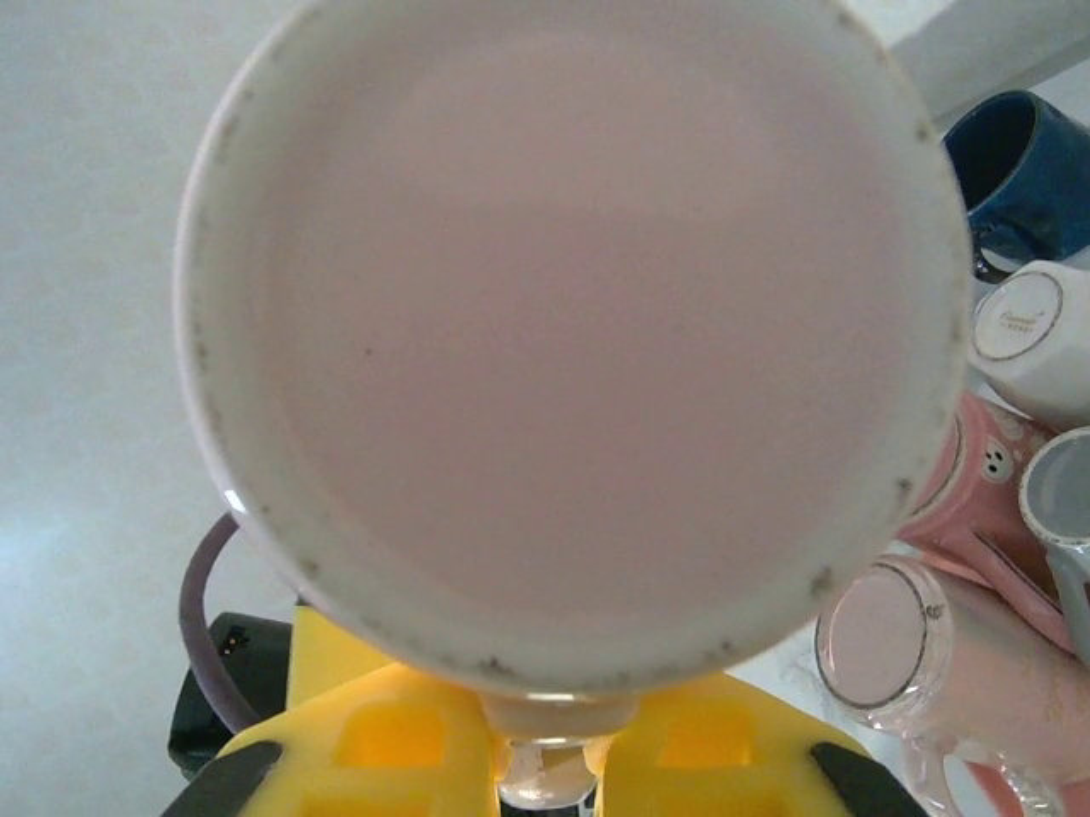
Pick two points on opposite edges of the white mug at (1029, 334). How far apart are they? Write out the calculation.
True size ≈ 7.3 cm
Edges: (1029, 264), (1029, 414)
Size in pixels = 414 - 264 = 150 px
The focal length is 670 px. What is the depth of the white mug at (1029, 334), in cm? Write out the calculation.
Distance = focal length · true size / size in pixels = 670 · 7.3 / 150 = 32.6 cm
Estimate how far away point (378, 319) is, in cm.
6.1
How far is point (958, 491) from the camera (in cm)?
31.3
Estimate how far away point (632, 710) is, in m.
0.069
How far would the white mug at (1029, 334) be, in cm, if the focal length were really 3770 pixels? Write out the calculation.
Distance = focal length · true size / size in pixels = 3770 · 7.3 / 150 = 183.5 cm
